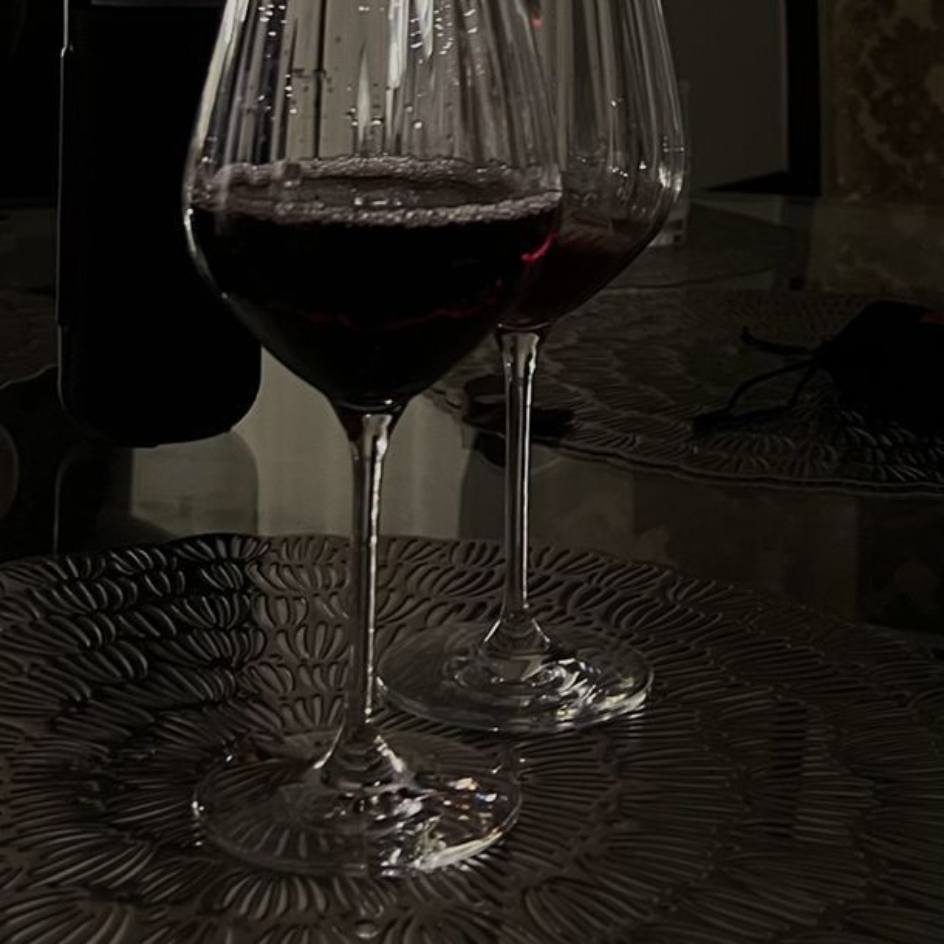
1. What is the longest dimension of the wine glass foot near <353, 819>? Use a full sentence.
Along its longest axis, the wine glass foot near <353, 819> measures 7.2 cm.
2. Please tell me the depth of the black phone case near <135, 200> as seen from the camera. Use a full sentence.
The black phone case near <135, 200> is at a depth of 100.7 cm.
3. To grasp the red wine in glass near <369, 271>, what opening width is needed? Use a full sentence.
Measured across, the red wine in glass near <369, 271> comes to 7.9 cm.
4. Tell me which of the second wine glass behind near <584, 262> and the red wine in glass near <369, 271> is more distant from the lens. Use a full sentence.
Of the second wine glass behind near <584, 262> and the red wine in glass near <369, 271>, the camera is farther from the second wine glass behind.
